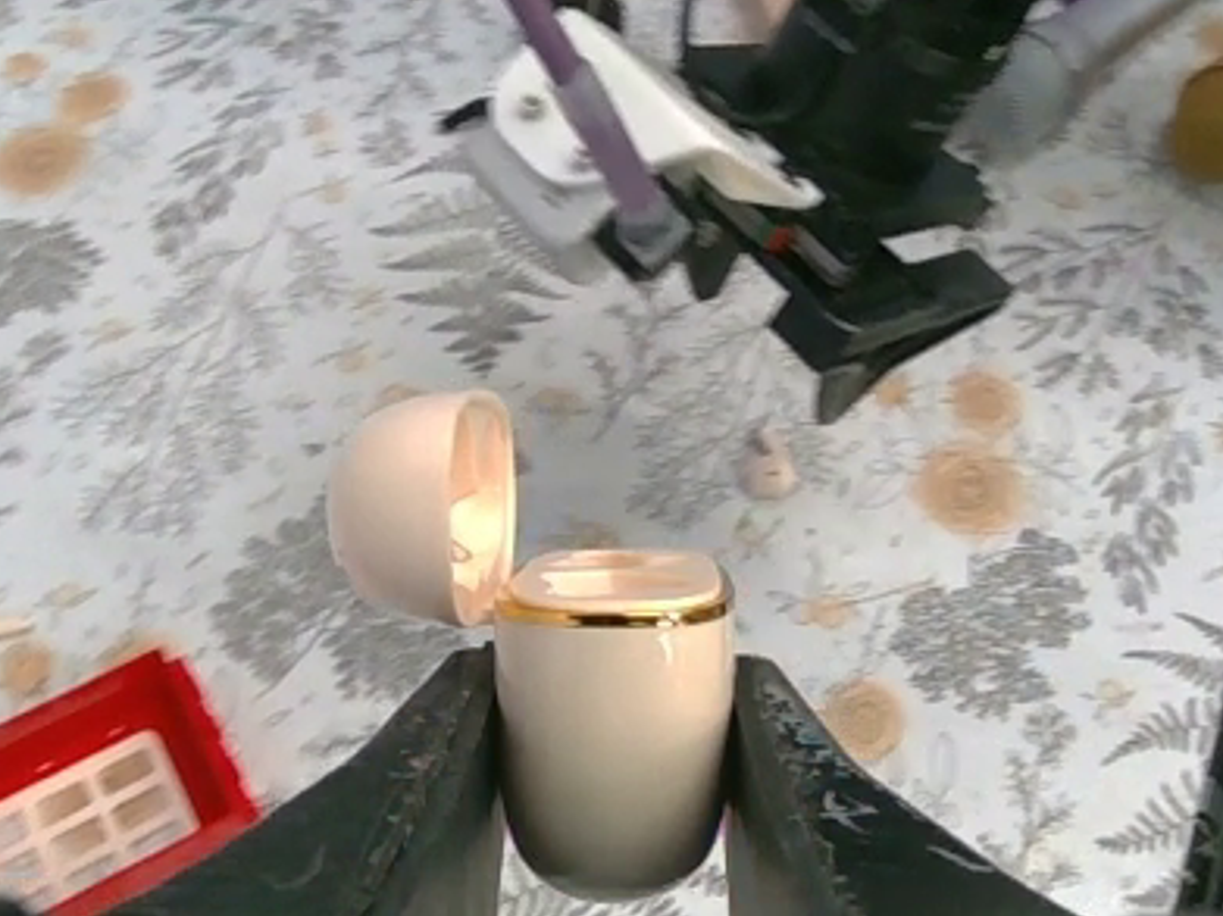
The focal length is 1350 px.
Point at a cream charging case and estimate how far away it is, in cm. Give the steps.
Pixel: (611, 620)
Edge pixels: (426, 399), (705, 848)
Apparent size = √((705 − 426)² + (848 − 399)²) = 529 px
Physical size ≈ 5.0 cm
Distance from the camera = focal length × physical size ÷ apparent size = 1350 × 5.0 ÷ 529 = 12.8 cm
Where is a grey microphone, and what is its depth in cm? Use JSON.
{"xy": [1071, 48], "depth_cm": 57.6}
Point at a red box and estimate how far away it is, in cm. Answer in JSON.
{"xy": [42, 801], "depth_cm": 43.5}
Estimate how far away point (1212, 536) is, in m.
0.509
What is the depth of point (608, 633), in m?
0.117
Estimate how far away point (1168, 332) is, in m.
0.555
